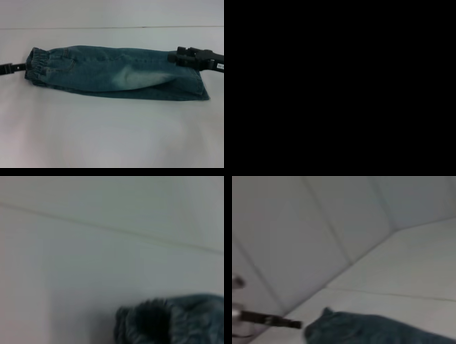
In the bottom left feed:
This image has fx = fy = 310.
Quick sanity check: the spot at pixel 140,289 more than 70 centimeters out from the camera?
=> No.
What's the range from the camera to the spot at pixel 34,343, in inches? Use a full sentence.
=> In this image, the depth of the spot at pixel 34,343 is roughly 10 inches.
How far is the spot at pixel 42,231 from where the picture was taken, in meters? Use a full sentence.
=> From where the picture was taken, the spot at pixel 42,231 is about 0.34 meters away.
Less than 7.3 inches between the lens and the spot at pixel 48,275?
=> No.
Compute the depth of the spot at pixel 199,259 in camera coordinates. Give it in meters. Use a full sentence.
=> The spot at pixel 199,259 lies at roughly 0.45 meters from the camera.
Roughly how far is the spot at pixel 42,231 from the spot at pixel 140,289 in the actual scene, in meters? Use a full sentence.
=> The spot at pixel 140,289 lies at a distance from the spot at pixel 42,231 of about 0.13 meters.
